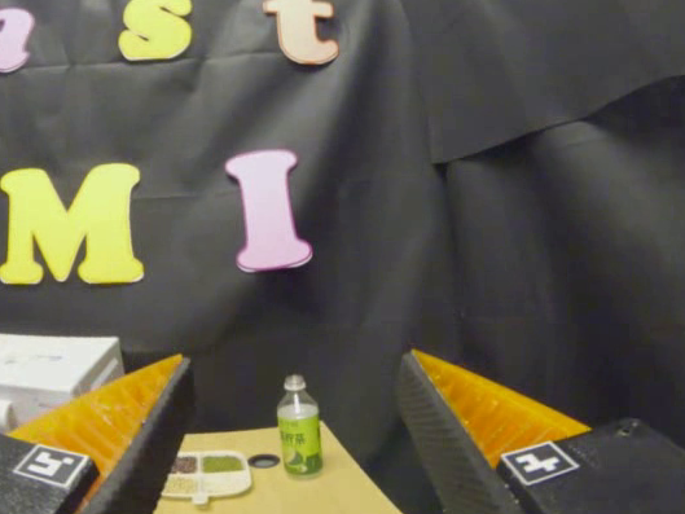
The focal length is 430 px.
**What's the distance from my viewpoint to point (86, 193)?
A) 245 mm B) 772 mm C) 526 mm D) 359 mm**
B

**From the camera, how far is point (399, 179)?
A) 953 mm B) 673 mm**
A

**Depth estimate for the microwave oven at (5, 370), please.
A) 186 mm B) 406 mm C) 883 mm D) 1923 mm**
B

